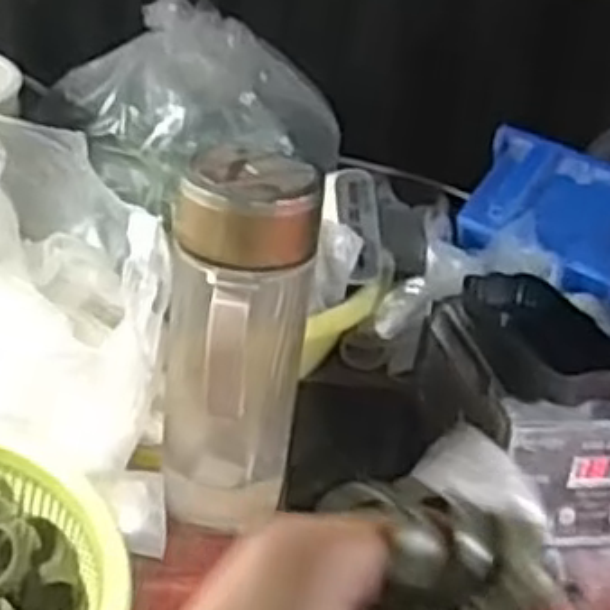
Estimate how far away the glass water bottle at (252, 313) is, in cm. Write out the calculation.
Endpoints: (252, 149), (208, 526)
Actual size ≈ 18.6 cm
Size in pixels = √((252 − 208)² + (526 − 149)²) = 380 px
Focal length ≈ 1110 px
Distance = focal length × actual size / size in pixels = 1110 × 18.6 / 380 = 54.3 cm
